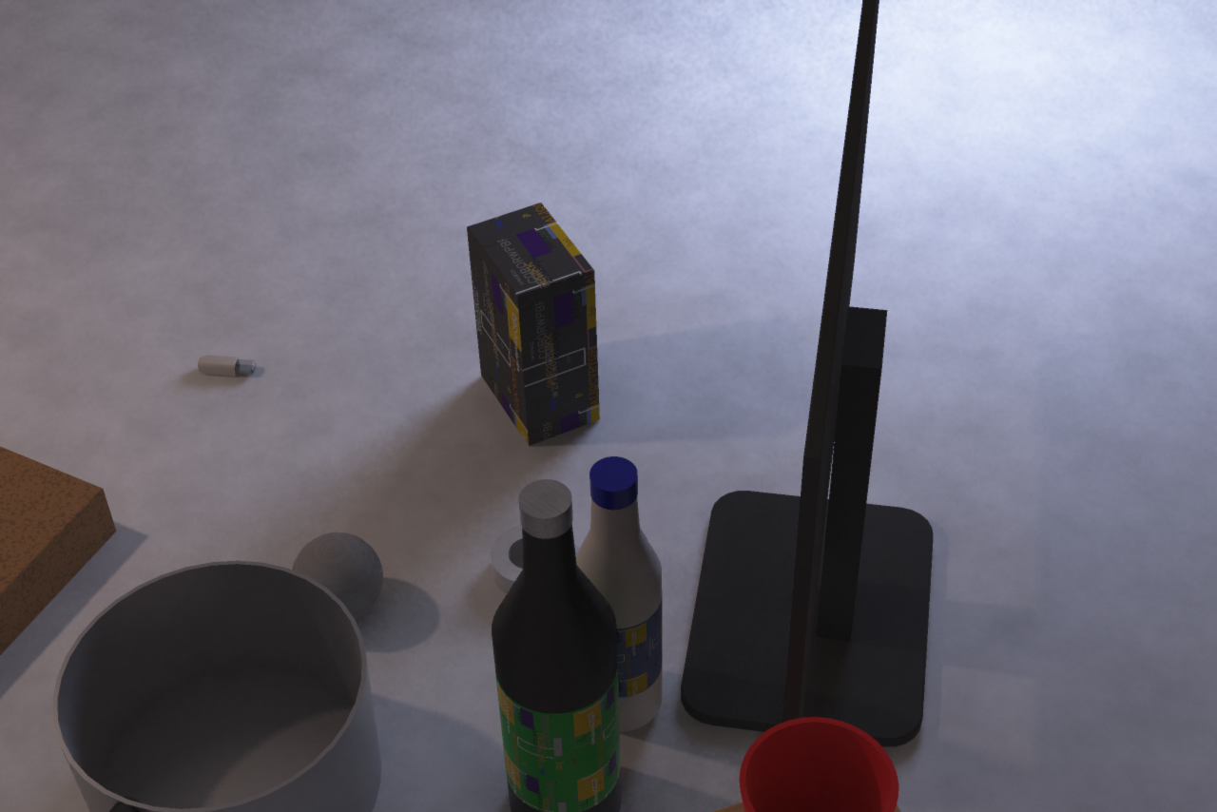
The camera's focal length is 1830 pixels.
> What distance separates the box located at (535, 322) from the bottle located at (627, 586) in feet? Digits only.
0.9
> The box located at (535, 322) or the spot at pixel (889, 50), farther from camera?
spot at pixel (889, 50)
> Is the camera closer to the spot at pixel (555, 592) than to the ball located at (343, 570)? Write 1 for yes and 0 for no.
1
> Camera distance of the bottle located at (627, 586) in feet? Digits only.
3.9
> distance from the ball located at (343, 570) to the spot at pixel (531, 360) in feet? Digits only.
0.7
